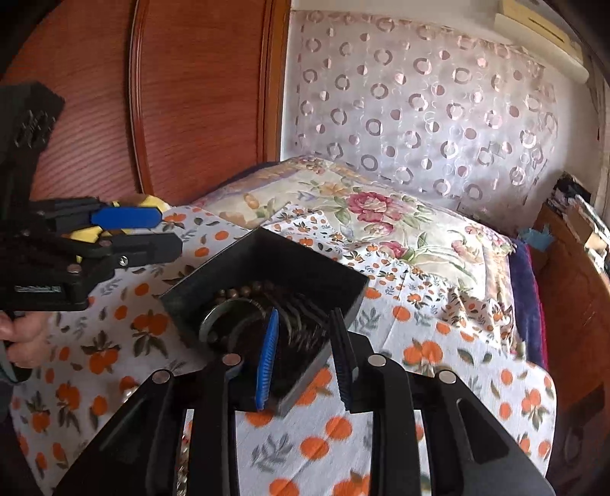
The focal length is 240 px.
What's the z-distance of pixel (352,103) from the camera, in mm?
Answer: Depth: 1617 millimeters.
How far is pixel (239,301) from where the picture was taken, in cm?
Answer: Roughly 19.8 centimeters from the viewpoint.
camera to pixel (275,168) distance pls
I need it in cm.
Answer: 117.4 centimeters, roughly.
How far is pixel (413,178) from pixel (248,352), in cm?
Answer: 201.2 centimeters
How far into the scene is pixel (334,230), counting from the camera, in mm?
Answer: Roughly 841 millimeters.
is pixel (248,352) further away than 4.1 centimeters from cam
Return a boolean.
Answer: True
